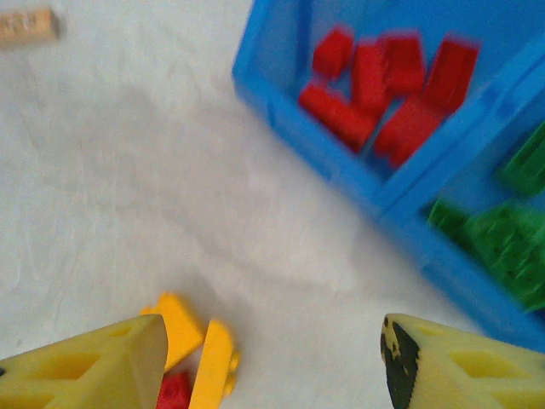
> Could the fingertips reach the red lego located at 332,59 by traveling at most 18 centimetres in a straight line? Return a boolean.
false
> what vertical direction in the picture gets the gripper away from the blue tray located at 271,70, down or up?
down
